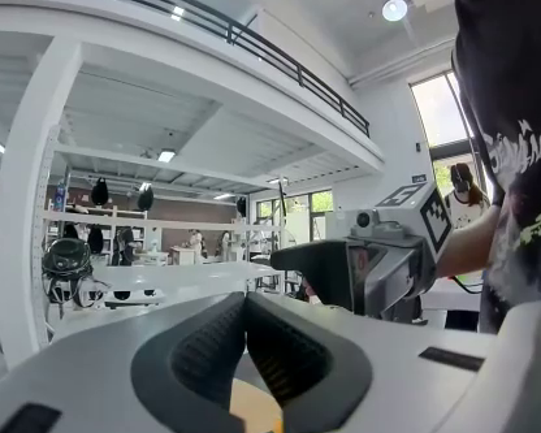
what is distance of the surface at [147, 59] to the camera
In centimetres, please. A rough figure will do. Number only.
104
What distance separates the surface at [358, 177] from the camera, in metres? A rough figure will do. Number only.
4.78
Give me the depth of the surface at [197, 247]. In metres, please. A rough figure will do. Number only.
5.96
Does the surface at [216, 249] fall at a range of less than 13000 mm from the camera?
Yes.
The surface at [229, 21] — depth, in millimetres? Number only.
1747
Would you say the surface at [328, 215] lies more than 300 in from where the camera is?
No.
